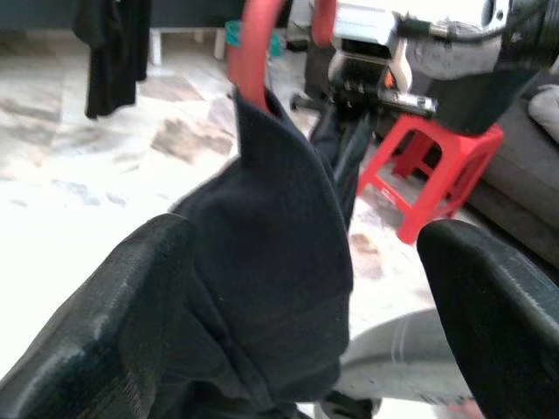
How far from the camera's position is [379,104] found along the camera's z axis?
0.26 m

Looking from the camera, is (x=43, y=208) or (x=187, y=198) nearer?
(x=187, y=198)

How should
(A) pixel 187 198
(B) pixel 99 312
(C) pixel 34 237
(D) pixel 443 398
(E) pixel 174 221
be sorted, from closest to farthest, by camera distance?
(B) pixel 99 312 < (E) pixel 174 221 < (A) pixel 187 198 < (D) pixel 443 398 < (C) pixel 34 237

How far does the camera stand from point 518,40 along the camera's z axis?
26.6 centimetres

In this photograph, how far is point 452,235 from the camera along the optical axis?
0.09 m

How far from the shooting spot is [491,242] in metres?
0.08

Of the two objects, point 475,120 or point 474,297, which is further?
point 475,120

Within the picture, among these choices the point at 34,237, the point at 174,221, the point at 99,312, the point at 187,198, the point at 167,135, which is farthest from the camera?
the point at 167,135

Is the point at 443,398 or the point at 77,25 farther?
the point at 77,25

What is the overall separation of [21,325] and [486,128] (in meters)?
1.32

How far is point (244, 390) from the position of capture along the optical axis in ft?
0.67

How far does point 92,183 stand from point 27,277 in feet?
1.07

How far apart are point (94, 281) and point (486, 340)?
0.08 metres

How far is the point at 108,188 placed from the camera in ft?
3.54

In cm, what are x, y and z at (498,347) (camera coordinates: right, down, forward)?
(4.1, 2.6, 6.7)

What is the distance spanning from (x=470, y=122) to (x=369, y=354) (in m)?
0.85

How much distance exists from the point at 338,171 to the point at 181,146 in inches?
44.97

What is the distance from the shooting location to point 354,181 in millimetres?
258

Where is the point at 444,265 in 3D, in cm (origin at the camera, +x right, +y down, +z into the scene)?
(4.0, 1.3, 8.7)

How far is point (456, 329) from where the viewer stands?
8.2 centimetres

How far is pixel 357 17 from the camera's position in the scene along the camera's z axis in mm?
220

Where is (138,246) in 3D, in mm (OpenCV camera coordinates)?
(-30, 7, 74)

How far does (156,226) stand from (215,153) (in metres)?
1.26
